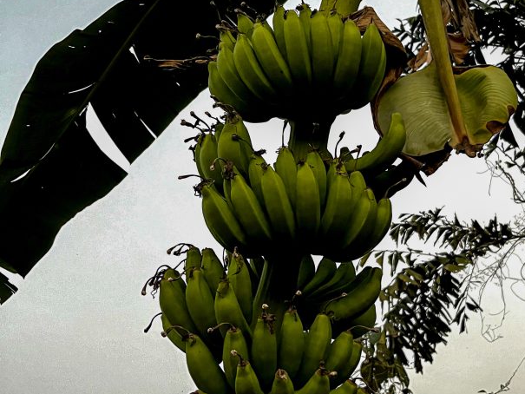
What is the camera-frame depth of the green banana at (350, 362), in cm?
97.5
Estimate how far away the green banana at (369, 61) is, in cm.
114.1
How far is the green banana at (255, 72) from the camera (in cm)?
111.9
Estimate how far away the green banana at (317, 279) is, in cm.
108.8
